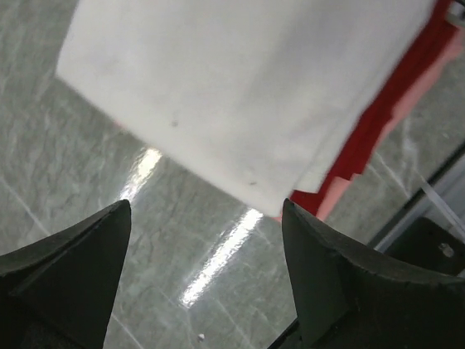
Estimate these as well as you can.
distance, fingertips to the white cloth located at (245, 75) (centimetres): 13.0
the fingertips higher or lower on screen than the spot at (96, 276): higher
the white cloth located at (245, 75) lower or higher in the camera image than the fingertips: higher
